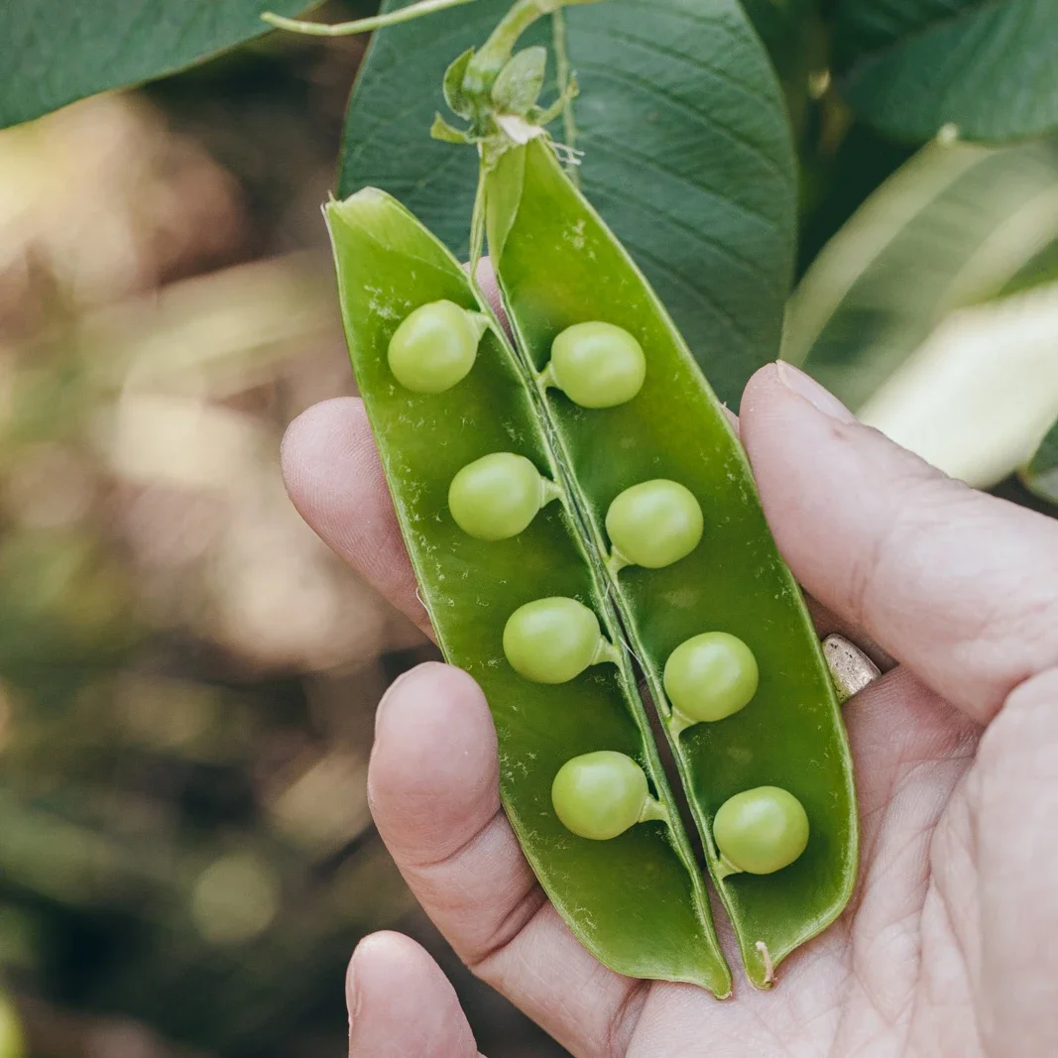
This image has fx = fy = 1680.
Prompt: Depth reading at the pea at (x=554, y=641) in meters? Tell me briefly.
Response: About 0.185 m.

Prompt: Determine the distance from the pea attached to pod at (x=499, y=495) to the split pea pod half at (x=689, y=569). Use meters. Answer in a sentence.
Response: My estimate is 0.025 m.

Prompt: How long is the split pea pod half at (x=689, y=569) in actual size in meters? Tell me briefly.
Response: Estimated 0.094 m.

